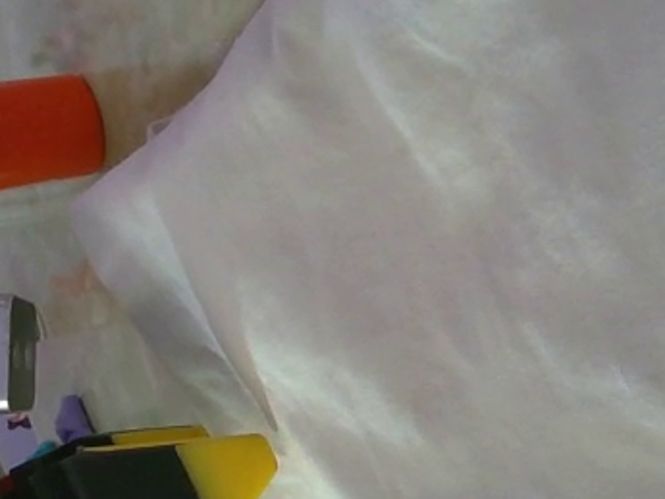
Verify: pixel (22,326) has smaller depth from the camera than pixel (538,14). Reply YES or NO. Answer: NO
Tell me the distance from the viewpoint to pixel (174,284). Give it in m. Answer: 0.264 m
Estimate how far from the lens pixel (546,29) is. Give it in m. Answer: 0.148 m
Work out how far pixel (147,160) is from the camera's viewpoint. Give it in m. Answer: 0.253 m
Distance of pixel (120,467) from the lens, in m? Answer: 0.231 m
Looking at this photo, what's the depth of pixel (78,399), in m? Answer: 0.555 m
